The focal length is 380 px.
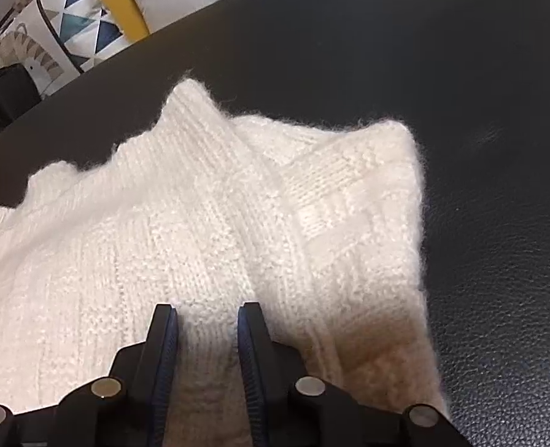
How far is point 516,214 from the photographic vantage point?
0.395ft

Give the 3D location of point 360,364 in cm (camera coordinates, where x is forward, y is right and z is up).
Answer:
(9.7, 2.5, -3.8)

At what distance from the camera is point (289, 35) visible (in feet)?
0.795

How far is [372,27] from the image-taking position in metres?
0.214

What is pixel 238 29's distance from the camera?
27.7 centimetres

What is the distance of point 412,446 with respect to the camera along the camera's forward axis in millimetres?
60

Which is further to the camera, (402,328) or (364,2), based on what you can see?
(364,2)

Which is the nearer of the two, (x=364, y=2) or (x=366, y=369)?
(x=366, y=369)

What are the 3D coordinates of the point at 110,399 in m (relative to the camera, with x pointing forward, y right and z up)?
(0.067, -0.033, -0.037)

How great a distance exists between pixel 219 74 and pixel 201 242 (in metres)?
0.160

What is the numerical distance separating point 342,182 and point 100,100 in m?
0.270

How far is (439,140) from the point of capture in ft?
0.494

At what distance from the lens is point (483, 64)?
165mm

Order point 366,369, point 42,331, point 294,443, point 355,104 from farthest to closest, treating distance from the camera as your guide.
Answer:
point 355,104 → point 42,331 → point 366,369 → point 294,443

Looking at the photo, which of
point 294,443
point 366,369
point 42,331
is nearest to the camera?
point 294,443

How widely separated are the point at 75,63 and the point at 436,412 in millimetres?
914

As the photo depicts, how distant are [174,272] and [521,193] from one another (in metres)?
0.134

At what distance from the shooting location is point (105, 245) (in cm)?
14.3

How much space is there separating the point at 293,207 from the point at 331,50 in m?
0.135

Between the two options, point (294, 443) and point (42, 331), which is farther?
point (42, 331)

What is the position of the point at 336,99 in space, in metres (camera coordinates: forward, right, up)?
(0.188, 0.034, 0.064)

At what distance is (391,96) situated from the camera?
6.89 inches

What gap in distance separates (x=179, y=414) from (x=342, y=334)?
0.051 metres
